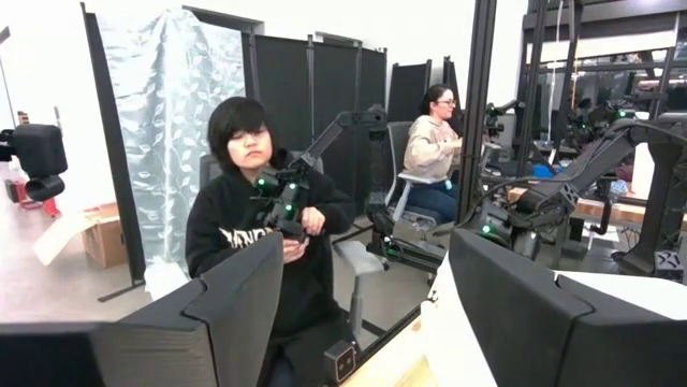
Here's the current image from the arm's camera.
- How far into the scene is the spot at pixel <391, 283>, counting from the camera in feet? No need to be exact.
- 8 feet
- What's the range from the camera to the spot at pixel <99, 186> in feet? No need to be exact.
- 10 feet
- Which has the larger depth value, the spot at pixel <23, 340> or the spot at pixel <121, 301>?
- the spot at pixel <121, 301>
